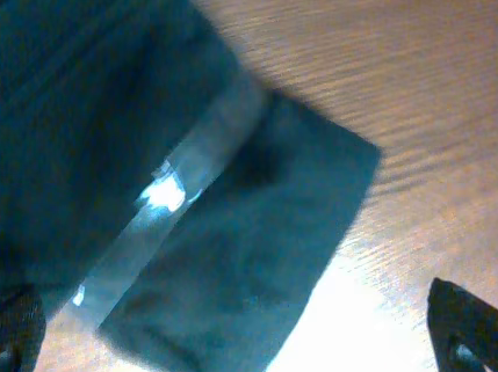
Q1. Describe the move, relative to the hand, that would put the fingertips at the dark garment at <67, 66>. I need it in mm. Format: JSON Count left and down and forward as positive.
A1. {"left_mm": 54, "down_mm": -49, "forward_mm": 61}

